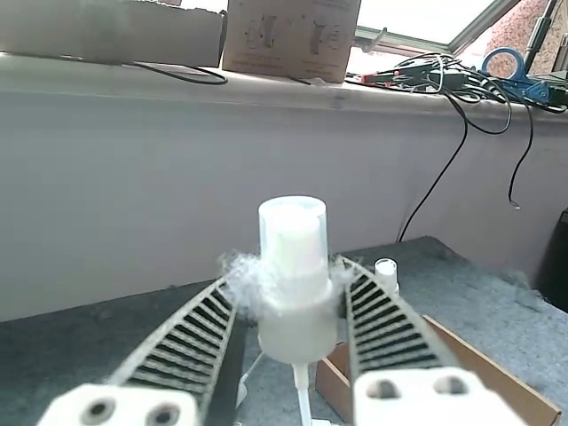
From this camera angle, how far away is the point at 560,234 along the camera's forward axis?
1164 mm

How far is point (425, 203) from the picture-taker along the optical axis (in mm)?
755

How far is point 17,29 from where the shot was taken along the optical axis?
1.051 feet

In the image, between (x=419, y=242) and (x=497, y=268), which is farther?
(x=497, y=268)

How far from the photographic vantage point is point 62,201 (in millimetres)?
419

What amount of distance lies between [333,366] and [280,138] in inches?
11.46

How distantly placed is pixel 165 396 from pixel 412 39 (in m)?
1.420

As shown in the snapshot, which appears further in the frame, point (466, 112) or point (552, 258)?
point (552, 258)

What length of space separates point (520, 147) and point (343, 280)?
890 mm

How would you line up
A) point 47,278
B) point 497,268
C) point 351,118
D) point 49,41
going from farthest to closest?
1. point 497,268
2. point 351,118
3. point 47,278
4. point 49,41

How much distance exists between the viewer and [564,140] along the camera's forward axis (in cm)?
95.2

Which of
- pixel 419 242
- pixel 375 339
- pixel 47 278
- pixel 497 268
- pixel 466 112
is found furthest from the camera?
pixel 497 268

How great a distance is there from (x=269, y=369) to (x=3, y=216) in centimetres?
30.6

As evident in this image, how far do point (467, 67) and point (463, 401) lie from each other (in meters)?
0.833

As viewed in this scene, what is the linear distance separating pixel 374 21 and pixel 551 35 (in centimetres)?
54.0

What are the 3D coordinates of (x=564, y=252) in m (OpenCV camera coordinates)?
(0.817, 0.117, 1.169)

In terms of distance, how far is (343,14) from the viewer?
21.00 inches

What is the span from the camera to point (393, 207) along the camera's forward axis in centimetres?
71.1

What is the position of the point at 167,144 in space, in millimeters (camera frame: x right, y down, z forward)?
(-131, -77, 452)

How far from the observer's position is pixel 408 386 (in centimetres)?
7.8

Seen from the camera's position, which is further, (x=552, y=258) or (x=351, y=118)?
(x=552, y=258)

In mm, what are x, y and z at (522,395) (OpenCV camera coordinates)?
(224, 172, 376)

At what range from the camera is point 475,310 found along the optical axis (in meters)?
0.569
